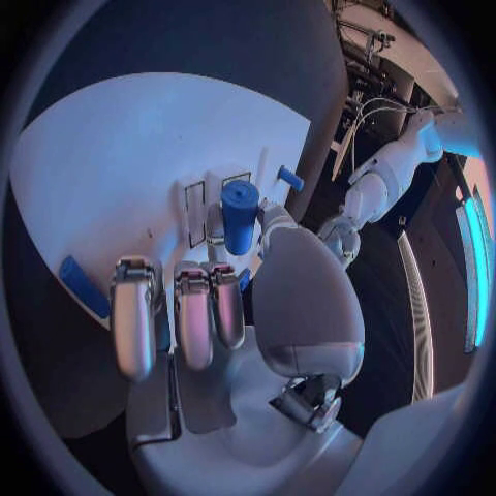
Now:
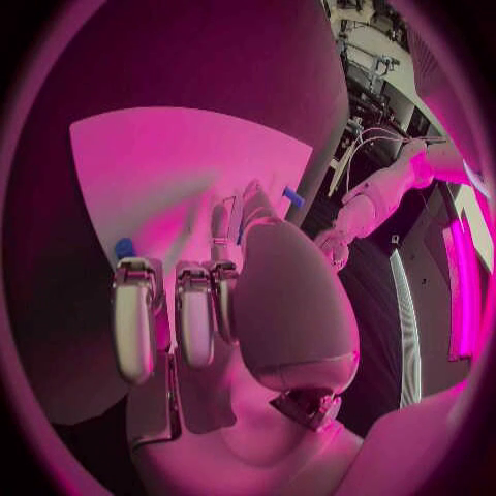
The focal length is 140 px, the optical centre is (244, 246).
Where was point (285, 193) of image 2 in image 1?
[282, 174]
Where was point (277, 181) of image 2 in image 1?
[269, 159]
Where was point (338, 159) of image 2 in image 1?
[339, 141]
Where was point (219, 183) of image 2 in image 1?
[181, 165]
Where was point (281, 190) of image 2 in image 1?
[276, 170]
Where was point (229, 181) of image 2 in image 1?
[197, 161]
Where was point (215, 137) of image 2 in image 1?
[164, 104]
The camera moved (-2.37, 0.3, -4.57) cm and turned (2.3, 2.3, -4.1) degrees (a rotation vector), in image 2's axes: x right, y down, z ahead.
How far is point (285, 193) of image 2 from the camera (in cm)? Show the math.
Same point in image 1: (282, 174)
Lens distortion: too large to triangulate
Depth ≈ 27.1 cm
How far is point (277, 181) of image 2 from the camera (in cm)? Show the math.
Same point in image 1: (269, 159)
Lens distortion: too large to triangulate
Depth ≈ 23.8 cm
